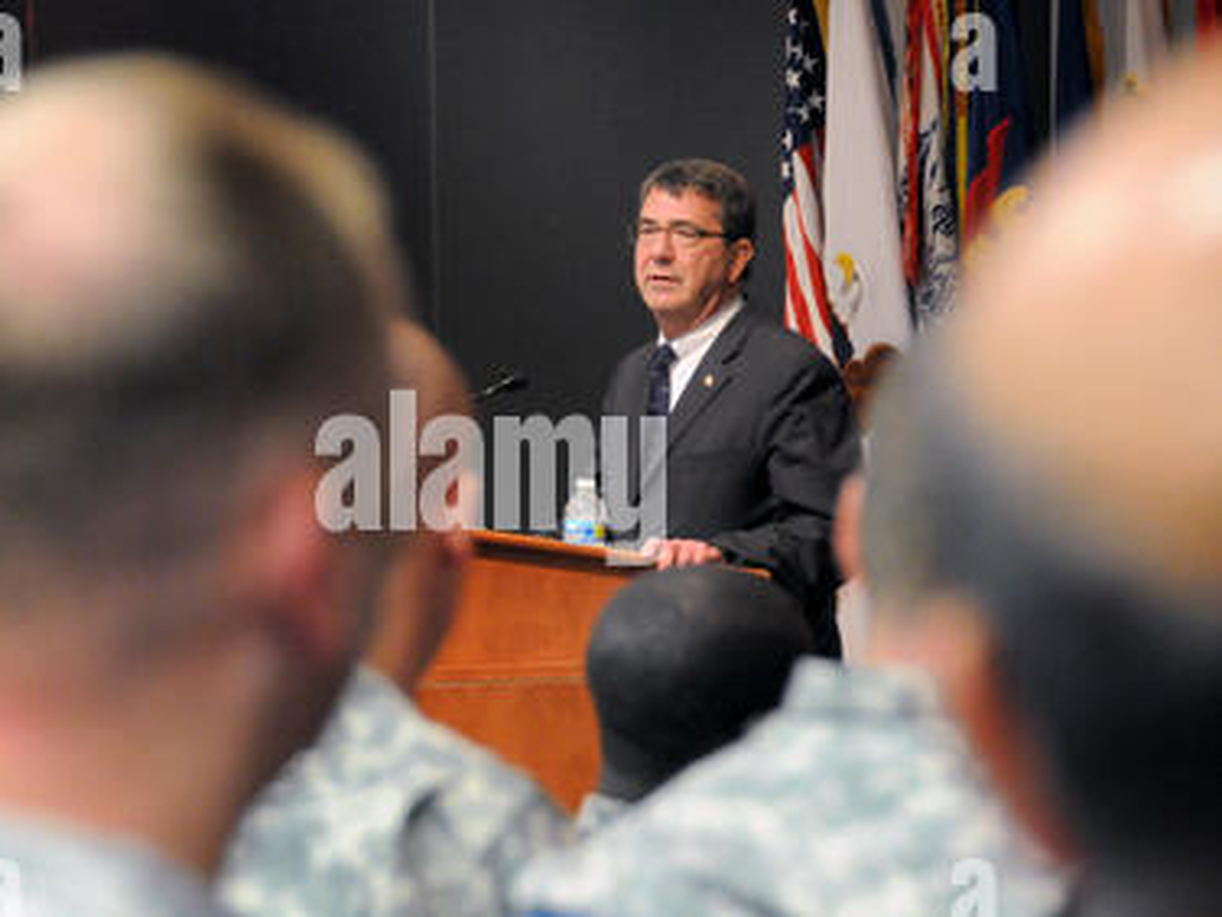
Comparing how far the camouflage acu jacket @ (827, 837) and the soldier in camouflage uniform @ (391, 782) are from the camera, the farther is the soldier in camouflage uniform.
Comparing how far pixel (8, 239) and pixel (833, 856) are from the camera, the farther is pixel (833, 856).
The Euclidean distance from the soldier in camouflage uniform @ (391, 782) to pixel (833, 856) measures 0.5m.
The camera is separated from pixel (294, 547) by 1.5m.
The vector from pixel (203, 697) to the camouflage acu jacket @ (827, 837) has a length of 0.7m.
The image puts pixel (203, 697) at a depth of 1.5m.
